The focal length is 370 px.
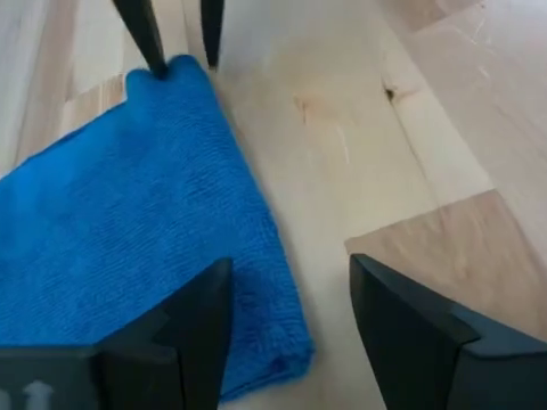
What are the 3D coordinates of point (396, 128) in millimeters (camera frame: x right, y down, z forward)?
(38, -24, 117)

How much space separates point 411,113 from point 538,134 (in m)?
0.03

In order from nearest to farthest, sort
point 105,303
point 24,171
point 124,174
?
1. point 105,303
2. point 124,174
3. point 24,171

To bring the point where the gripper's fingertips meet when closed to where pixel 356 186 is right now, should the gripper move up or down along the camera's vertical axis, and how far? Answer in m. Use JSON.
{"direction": "up", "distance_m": 0.026}

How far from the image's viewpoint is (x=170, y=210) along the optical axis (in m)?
0.13

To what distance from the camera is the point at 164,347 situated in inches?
2.20

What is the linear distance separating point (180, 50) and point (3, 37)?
192 millimetres

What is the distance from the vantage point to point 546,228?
0.09 meters

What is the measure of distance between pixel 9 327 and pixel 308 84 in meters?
0.15

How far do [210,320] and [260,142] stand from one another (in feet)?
0.25

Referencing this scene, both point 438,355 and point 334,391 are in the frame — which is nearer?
point 438,355

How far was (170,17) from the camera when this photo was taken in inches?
7.61

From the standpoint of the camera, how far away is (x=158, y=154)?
0.475 feet

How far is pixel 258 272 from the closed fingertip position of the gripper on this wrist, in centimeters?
0.9

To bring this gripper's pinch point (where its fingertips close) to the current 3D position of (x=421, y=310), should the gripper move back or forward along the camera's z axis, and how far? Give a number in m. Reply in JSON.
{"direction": "back", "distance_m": 0.038}

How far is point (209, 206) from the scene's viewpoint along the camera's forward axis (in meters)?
0.13

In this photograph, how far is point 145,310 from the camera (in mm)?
119

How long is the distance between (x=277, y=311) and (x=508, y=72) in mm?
97

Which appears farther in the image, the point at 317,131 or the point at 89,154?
the point at 89,154

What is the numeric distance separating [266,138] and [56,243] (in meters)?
0.10

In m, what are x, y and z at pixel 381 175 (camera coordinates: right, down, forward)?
(0.032, -0.009, 0.112)

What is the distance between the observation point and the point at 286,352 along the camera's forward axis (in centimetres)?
9.7

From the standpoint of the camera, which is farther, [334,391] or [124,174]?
[124,174]

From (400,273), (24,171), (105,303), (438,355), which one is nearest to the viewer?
(438,355)

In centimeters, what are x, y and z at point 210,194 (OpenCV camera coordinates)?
(-2.2, -0.4, 12.7)

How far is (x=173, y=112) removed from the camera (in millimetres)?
150

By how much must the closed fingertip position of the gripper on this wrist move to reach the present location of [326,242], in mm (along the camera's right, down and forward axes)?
(11, -9, 0)
